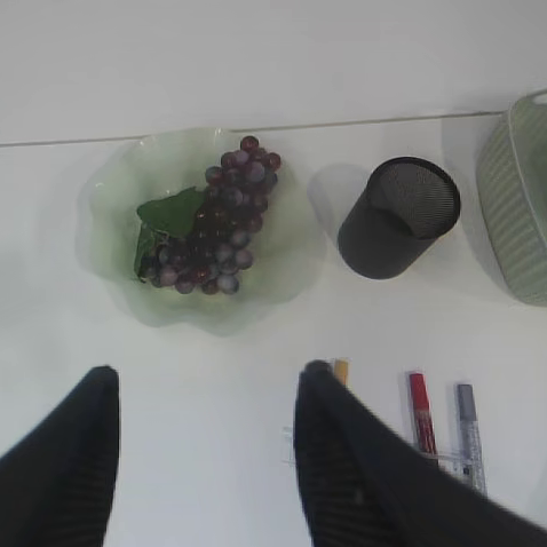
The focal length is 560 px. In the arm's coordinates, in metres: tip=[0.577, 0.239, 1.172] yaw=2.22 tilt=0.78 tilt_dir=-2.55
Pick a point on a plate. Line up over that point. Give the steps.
Plate: at (106, 216)
Going straight down, the gripper lands at: (173, 476)
Offset right in the picture ≈ -0.071 m
Offset up in the picture ≈ 0.232 m
Picture right, in the arm's axes = (cos(yaw), sin(yaw)) = (cos(2.22), sin(2.22)) = (-0.605, 0.797)
Picture up, in the arm's axes = (-sin(yaw), cos(yaw)) = (-0.797, -0.605)
Move = offset right × picture right + offset up × picture up = -0.071 × (-0.605, 0.797) + 0.232 × (-0.797, -0.605) = (-0.142, -0.197) m
New position = tip + move = (0.577, 0.239) + (-0.142, -0.197) = (0.435, 0.042) m
Distance to move = √((-0.142)² + (-0.197)²) = 0.243 m
Already lined up (within 0.02 m)? 0.243 ≥ 0.02, so no
